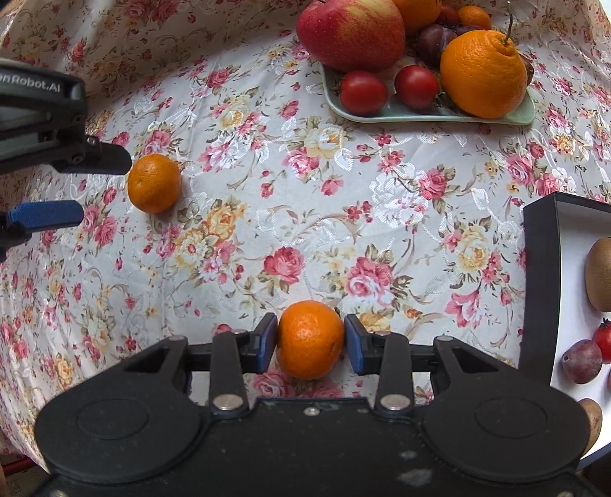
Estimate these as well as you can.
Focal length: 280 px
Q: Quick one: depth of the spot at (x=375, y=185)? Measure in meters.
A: 0.182 m.
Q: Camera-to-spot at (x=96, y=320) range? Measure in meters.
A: Roughly 0.188 m.
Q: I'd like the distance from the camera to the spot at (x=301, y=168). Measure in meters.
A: Its depth is about 0.189 m.
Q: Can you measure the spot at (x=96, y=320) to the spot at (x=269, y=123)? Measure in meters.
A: Around 0.219 m, point to point.
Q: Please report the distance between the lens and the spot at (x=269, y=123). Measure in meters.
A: The depth is 0.198 m.
